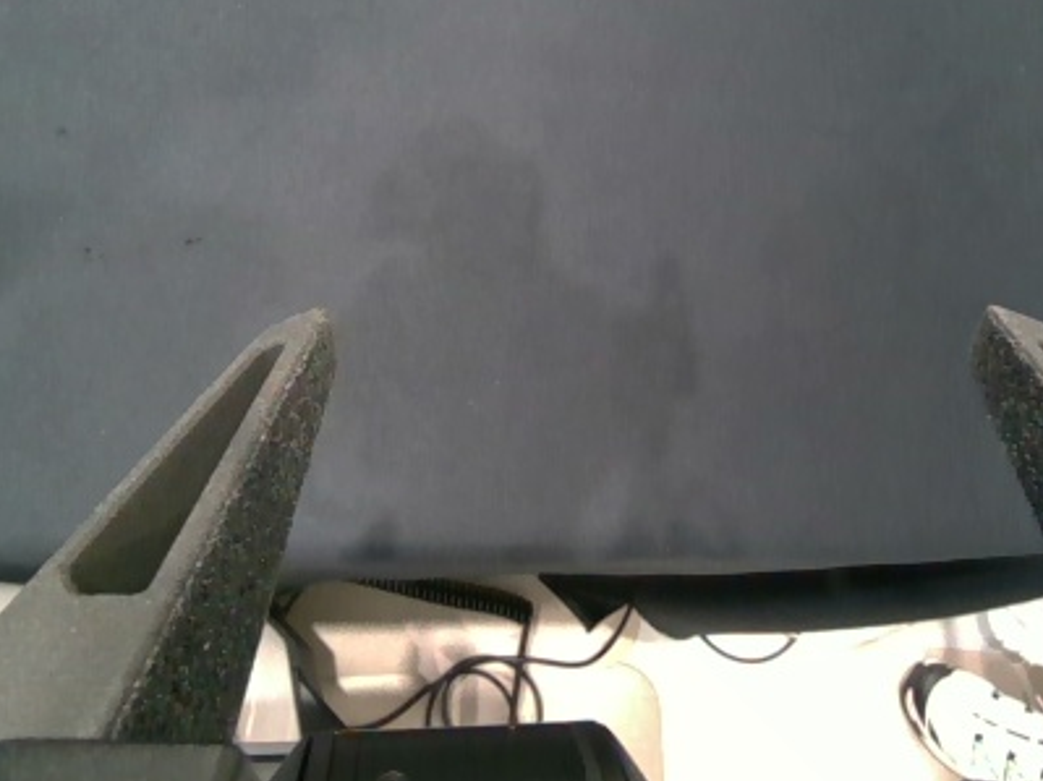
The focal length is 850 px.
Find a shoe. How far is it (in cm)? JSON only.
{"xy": [997, 740], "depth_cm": 106.7}
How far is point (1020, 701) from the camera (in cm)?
113.0
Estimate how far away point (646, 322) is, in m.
0.32
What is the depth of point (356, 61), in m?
0.32
